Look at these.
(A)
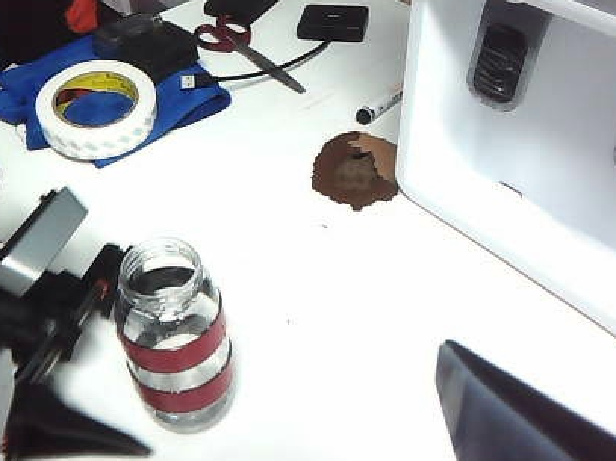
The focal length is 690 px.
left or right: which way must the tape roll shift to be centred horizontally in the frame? right
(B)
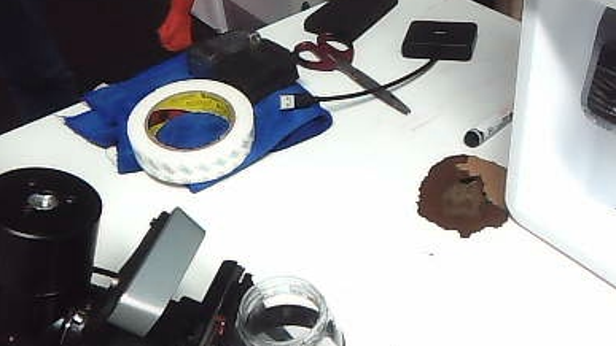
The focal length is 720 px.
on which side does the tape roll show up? left
